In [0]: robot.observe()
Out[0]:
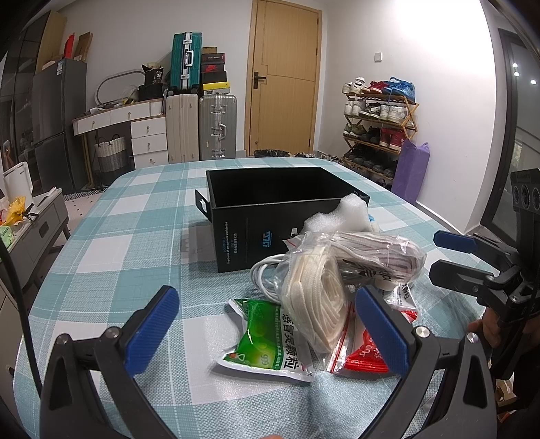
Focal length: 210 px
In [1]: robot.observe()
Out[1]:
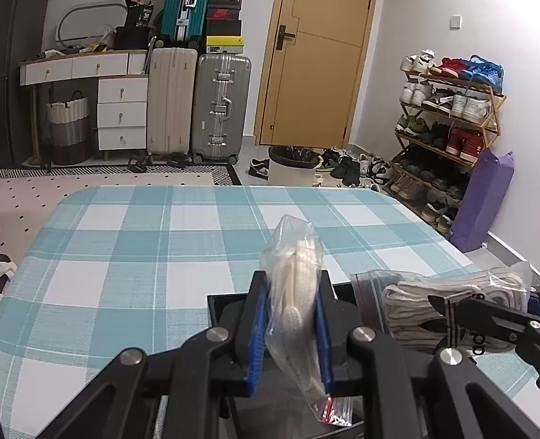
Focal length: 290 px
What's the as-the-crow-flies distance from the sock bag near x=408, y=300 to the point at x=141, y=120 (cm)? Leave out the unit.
184.4
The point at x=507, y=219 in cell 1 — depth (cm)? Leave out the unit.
115.9
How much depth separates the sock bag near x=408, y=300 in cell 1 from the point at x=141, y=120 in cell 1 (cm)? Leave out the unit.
146.2
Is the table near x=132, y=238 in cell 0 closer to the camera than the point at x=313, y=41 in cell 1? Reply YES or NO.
YES
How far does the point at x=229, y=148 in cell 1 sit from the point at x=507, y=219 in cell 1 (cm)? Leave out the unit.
177.8
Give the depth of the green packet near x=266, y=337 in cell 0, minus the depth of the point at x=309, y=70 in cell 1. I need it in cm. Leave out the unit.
-204.8
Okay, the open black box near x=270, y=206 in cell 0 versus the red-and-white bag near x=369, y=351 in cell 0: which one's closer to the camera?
red-and-white bag
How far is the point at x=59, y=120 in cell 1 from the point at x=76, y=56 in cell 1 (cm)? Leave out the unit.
42.1
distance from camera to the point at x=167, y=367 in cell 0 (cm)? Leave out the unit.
11.0
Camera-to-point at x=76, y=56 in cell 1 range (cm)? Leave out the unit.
124.6
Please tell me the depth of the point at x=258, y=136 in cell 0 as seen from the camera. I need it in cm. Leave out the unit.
239.3
